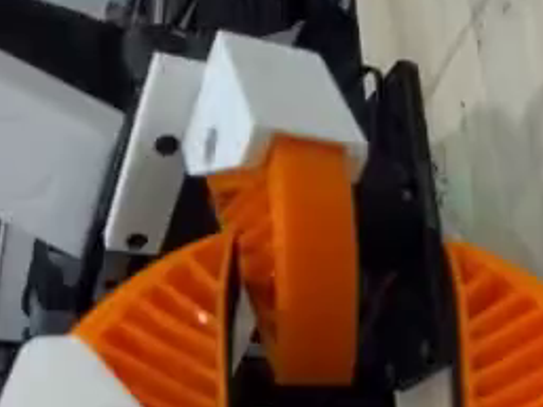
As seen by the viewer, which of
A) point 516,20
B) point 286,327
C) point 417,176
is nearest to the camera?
point 286,327

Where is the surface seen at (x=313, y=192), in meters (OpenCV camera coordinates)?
(0.010, -0.002, 0.183)

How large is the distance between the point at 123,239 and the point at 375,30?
0.36 m

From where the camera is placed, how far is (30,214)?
294mm

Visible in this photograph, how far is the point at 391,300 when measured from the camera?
1.501 ft

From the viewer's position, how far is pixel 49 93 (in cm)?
28.3

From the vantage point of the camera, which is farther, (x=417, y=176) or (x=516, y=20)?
(x=417, y=176)

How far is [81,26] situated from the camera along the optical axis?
0.34 meters

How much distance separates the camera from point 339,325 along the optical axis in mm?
174

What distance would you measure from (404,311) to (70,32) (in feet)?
0.77

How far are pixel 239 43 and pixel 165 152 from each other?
0.161ft

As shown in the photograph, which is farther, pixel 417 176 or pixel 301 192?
pixel 417 176

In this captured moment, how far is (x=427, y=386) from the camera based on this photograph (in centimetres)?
42.2

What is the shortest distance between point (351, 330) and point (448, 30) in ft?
1.09

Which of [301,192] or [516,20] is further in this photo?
[516,20]

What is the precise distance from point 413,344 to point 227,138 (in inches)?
10.24

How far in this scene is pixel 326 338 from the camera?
0.570 feet

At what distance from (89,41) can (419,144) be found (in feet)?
0.69

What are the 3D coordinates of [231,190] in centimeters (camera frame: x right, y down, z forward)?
(-1.0, -0.3, 20.7)

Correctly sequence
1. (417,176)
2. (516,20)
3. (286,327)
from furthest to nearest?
(417,176), (516,20), (286,327)

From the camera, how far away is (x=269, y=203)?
0.617 feet

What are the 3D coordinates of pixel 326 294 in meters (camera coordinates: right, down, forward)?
(0.013, 0.021, 0.174)

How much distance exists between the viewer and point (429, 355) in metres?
0.41
